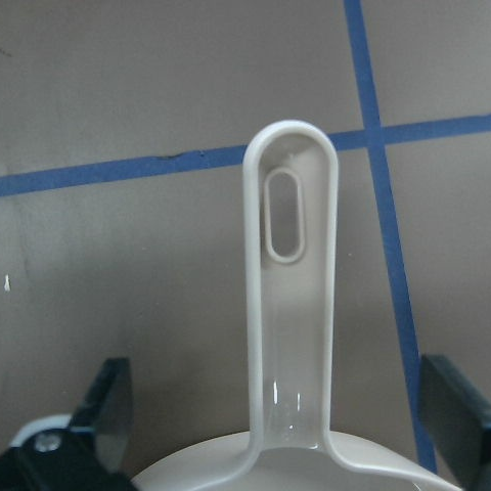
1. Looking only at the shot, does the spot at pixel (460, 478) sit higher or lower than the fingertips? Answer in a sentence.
In the shot, the spot at pixel (460, 478) appears lower than the fingertips.
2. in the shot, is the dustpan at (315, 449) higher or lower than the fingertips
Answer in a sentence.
In the shot, the dustpan at (315, 449) appears lower than the fingertips.
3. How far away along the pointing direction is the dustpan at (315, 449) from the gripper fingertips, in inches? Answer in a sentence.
Depth-wise, along the approach, the dustpan at (315, 449) lies in front of the fingers by 2.8 inches.
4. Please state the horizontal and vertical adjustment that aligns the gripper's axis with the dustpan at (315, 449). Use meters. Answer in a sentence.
The in-plane displacement from the gripper axis to the dustpan at (315, 449) amounts to 0.025 meters right and 0.082 meters down.
